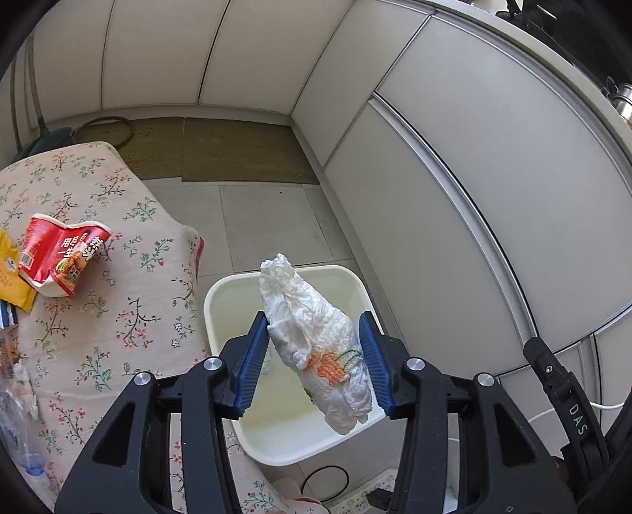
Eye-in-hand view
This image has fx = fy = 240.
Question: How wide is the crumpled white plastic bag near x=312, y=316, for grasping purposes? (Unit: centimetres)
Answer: It's about 3.7 centimetres across.

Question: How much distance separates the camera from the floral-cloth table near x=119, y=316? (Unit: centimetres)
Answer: Roughly 19.3 centimetres from the viewpoint.

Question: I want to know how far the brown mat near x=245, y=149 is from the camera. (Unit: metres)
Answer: 0.814 metres.

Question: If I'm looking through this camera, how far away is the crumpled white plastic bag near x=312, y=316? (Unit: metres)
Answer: The depth is 0.107 metres.

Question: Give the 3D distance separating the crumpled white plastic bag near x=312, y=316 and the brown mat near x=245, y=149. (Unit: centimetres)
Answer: They're about 86.6 centimetres apart.

